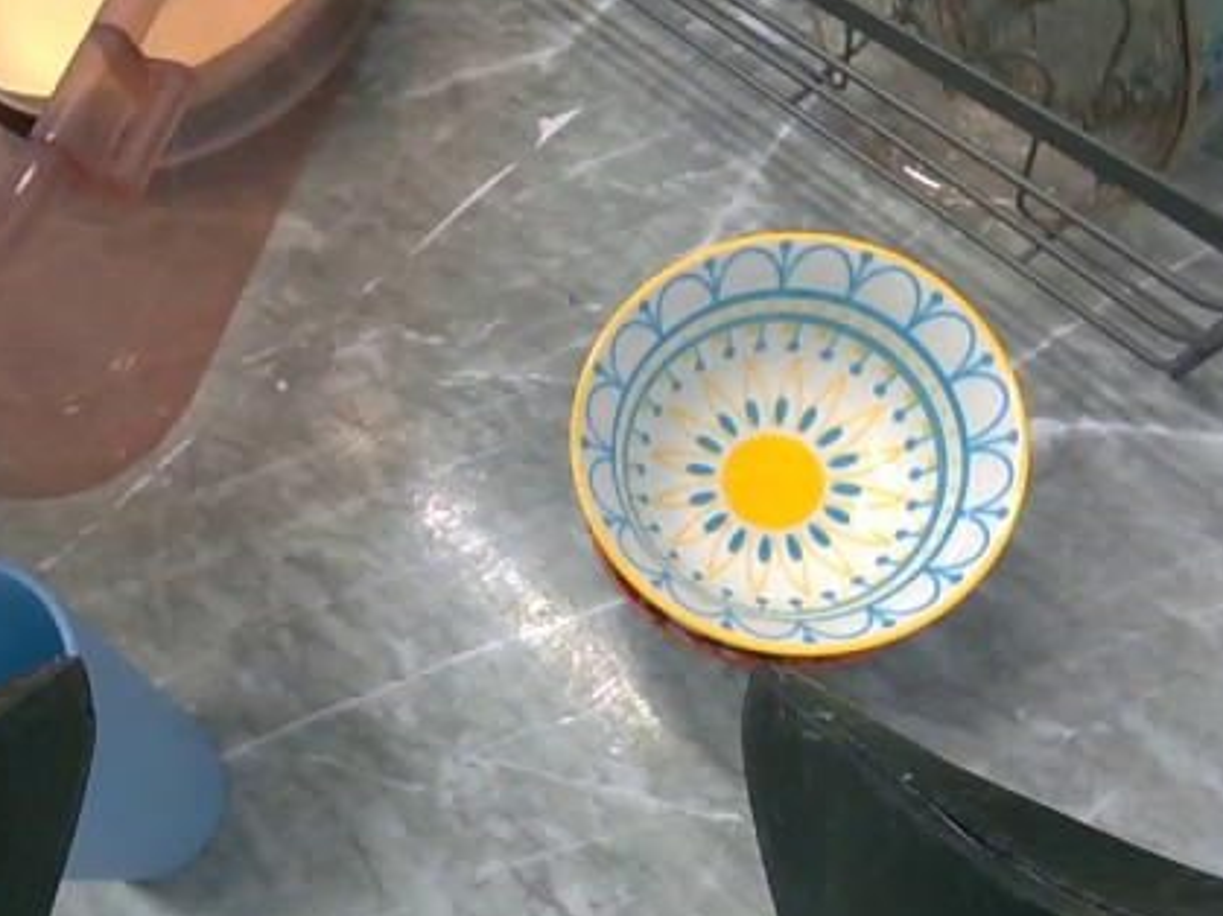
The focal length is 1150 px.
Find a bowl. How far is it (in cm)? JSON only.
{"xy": [801, 412], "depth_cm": 36.2}
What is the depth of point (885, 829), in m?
0.10
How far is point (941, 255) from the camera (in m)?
0.43
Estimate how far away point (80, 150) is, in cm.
33.1
